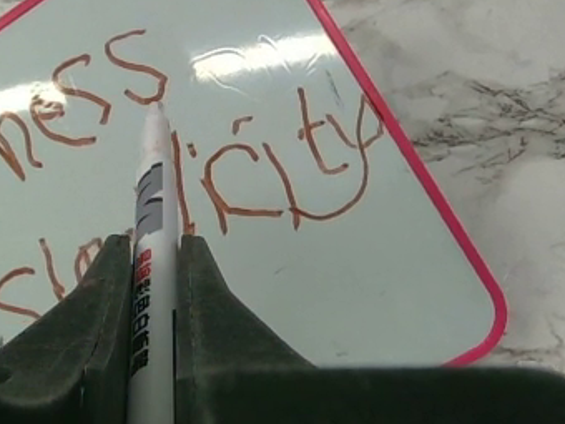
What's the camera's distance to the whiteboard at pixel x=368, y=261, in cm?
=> 34.1
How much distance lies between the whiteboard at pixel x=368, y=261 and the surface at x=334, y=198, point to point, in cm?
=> 3.6
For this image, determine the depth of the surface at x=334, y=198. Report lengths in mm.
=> 337
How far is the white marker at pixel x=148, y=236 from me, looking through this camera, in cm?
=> 13.8
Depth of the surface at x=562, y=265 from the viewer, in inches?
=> 14.8
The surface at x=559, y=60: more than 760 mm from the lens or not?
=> no
